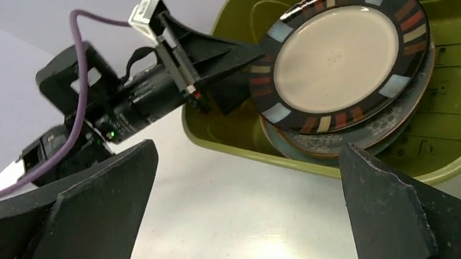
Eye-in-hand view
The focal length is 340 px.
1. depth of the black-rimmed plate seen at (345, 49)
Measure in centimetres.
41.3 centimetres
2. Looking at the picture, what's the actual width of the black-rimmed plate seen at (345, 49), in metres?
0.224 metres
